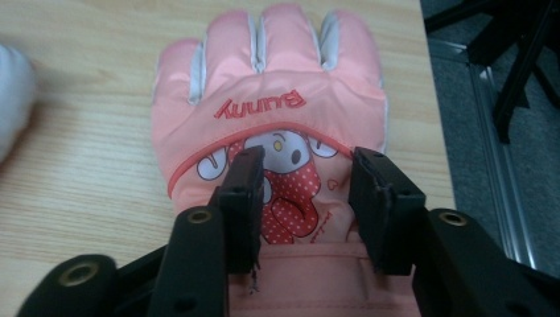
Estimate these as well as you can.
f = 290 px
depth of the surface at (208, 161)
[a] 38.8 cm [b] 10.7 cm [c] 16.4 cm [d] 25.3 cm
b
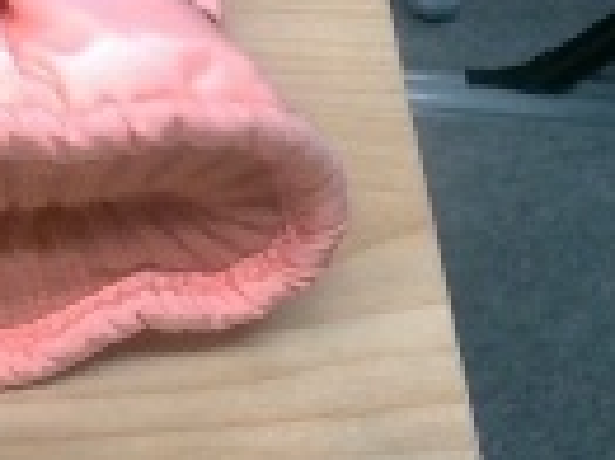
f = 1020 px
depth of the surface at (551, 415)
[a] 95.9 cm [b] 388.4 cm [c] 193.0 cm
a
